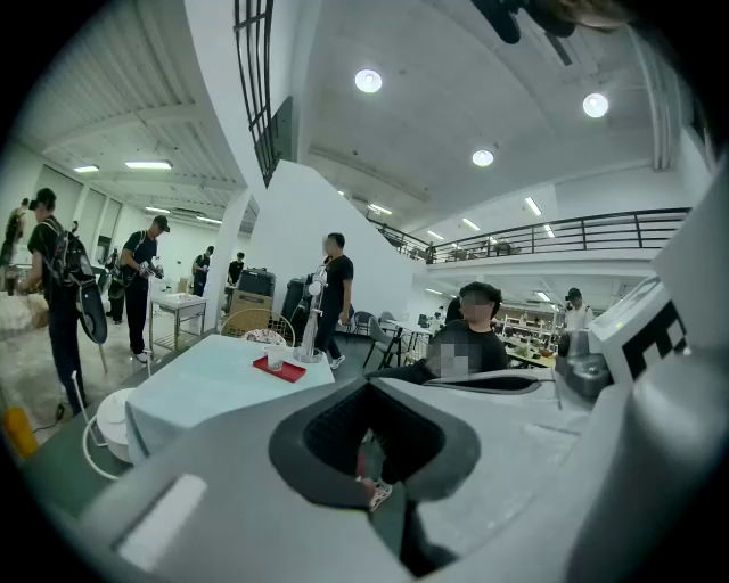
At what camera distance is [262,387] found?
0.469 meters

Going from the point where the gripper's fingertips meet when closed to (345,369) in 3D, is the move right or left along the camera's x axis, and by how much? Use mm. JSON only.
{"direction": "left", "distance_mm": 286}

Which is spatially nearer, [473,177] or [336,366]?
[336,366]

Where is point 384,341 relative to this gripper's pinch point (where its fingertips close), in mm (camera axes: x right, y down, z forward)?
(206, 524, 1886)

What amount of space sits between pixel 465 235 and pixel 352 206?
14.453 feet

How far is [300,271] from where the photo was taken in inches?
129.32

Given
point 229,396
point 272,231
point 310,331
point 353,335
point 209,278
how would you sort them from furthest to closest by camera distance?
1. point 353,335
2. point 272,231
3. point 209,278
4. point 310,331
5. point 229,396

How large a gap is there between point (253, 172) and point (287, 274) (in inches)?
75.98

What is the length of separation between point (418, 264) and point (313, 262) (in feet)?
11.708

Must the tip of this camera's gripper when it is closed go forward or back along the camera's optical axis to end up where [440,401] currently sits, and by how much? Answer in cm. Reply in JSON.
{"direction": "back", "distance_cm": 4.4}

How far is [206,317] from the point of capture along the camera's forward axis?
202.0cm

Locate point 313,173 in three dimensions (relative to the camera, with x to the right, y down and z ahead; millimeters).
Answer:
(-1182, -2682, 3327)

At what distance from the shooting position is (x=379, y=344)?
2.154m

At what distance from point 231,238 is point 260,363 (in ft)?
8.390

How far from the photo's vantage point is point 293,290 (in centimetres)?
268.3

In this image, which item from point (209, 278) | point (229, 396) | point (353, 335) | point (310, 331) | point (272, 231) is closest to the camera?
point (229, 396)

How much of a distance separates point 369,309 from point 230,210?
10.818 feet

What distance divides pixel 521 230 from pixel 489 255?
3.733ft

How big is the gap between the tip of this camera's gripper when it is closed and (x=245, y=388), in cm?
56.0

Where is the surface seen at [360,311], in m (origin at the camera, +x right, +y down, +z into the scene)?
(-0.132, 0.422, 3.818)

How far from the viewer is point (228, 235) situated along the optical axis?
216.9cm

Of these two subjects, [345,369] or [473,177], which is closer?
[345,369]

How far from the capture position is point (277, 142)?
3.927 metres

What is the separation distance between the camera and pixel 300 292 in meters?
2.708

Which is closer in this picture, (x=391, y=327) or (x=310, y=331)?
(x=310, y=331)

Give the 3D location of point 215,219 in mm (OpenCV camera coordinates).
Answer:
(-4252, -2082, 3721)

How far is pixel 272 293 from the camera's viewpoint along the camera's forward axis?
2676 mm
